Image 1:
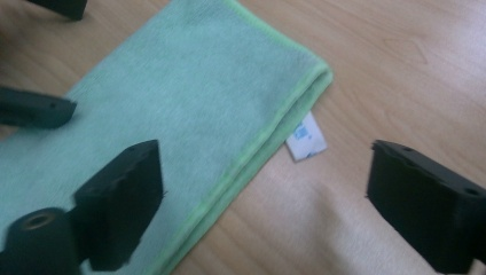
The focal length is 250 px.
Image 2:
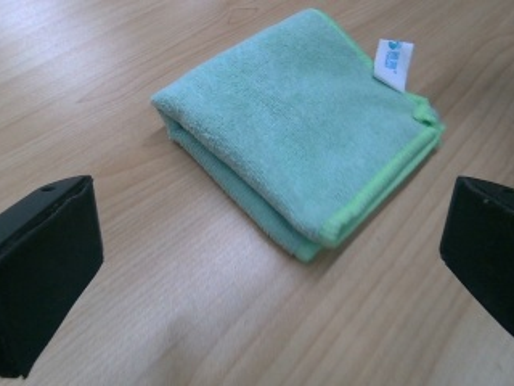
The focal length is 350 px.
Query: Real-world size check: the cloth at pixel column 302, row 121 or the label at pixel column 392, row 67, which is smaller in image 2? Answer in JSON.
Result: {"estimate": "label"}
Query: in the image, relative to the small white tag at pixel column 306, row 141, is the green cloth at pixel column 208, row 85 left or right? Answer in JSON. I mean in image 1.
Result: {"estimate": "left"}
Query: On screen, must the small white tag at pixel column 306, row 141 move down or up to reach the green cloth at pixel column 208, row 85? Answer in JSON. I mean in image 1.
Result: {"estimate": "up"}
